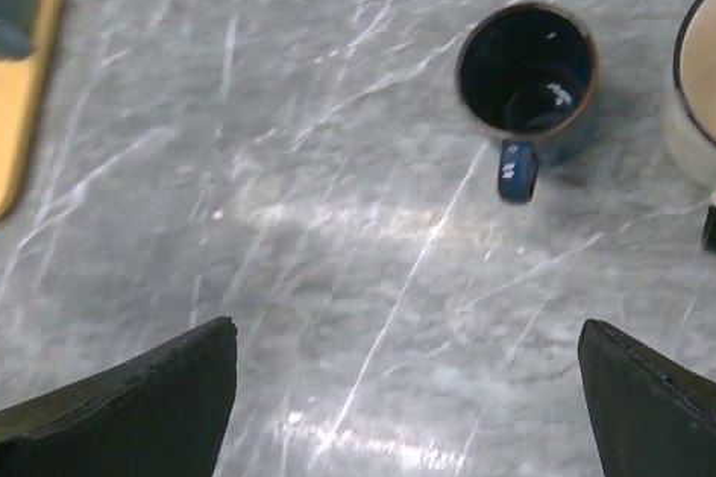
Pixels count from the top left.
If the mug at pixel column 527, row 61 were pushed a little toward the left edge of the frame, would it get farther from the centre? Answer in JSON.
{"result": "no"}
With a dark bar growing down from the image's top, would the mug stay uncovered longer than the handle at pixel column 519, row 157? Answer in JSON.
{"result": "no"}
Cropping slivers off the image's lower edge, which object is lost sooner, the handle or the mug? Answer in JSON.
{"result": "the handle"}
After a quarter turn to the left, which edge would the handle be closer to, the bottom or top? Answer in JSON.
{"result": "top"}
